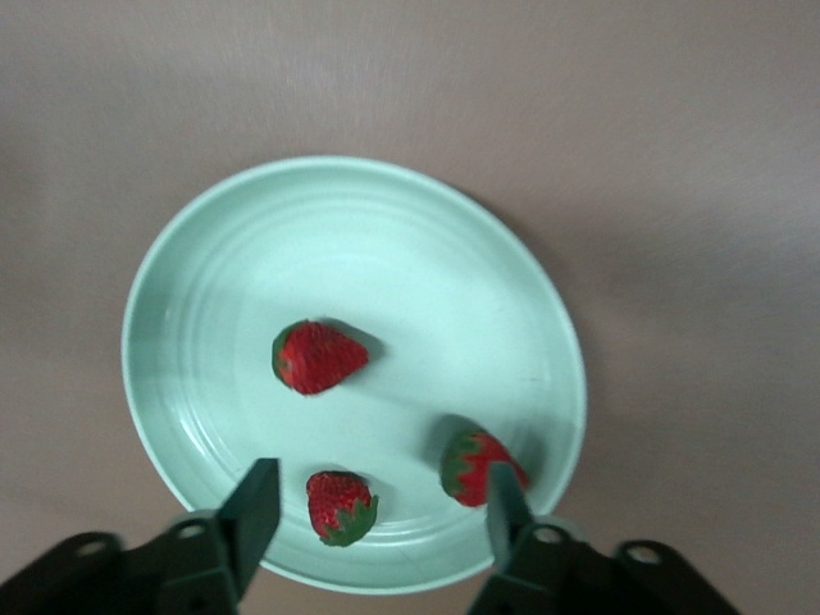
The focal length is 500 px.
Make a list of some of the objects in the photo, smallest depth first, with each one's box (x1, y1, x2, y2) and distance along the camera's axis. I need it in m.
- red strawberry: [272, 320, 368, 395]; 0.201 m
- red strawberry: [439, 429, 529, 507]; 0.207 m
- mint green plate: [122, 156, 586, 594]; 0.207 m
- red strawberry: [306, 472, 378, 547]; 0.223 m

